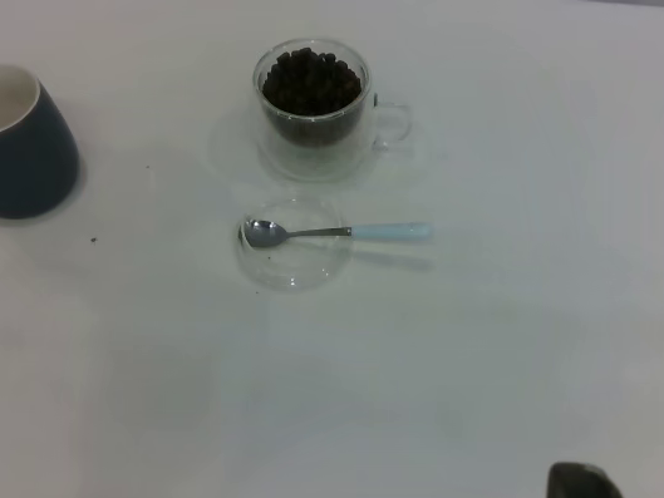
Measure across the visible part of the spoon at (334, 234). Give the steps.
Physical size ≈ 14.4 cm
Opposite edges: (239, 233), (429, 236)
Size in the image = √((429 − 239)² + (236 − 233)²) = 190 px
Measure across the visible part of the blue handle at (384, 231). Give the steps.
Physical size ≈ 6.1 cm
Opposite edges: (352, 231), (432, 231)
Size in the image = 432 − 352 = 80 px
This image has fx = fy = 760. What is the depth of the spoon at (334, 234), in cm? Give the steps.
Depth = focal length × physical size ÷ size in the image = 760 × 14.4 ÷ 190 = 57.6 cm
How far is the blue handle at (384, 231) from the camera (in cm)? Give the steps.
Depth = focal length × physical size ÷ size in the image = 760 × 6.1 ÷ 80 = 58.0 cm
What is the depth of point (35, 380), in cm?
51.3
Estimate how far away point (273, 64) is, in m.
0.572
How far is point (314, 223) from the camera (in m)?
0.582
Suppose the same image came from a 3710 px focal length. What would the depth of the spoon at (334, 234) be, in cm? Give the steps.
Depth = focal length × physical size ÷ size in the image = 3710 × 14.4 ÷ 190 = 281.2 cm
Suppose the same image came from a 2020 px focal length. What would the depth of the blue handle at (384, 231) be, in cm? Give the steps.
Depth = focal length × physical size ÷ size in the image = 2020 × 6.1 ÷ 80 = 154.0 cm
